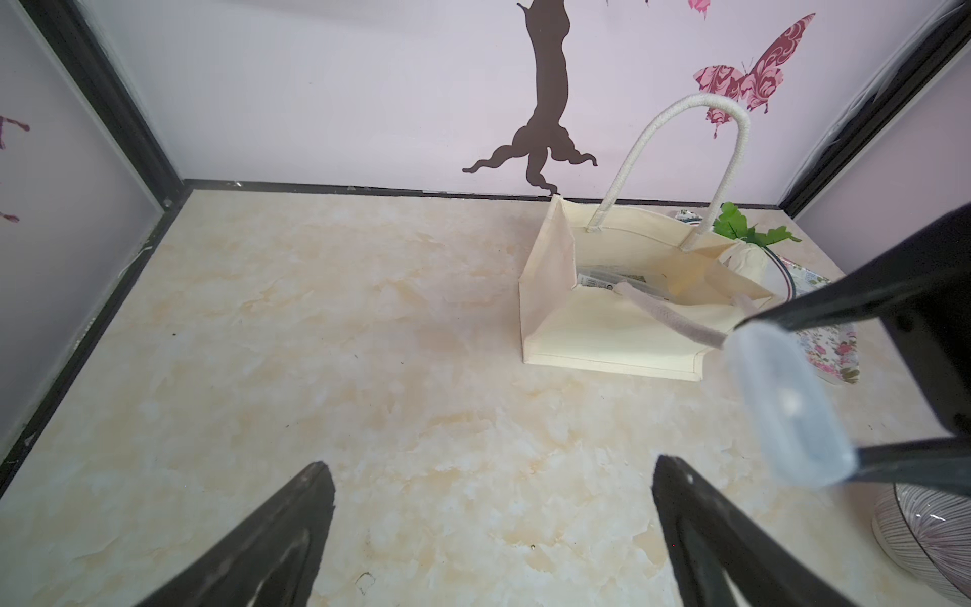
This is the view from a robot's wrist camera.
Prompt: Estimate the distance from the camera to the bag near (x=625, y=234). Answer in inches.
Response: 14.7 inches.

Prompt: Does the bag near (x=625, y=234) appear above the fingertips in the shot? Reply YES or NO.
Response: YES.

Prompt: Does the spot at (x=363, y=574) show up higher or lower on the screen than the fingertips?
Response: Lower.

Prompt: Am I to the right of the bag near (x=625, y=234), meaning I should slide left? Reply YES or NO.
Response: NO.

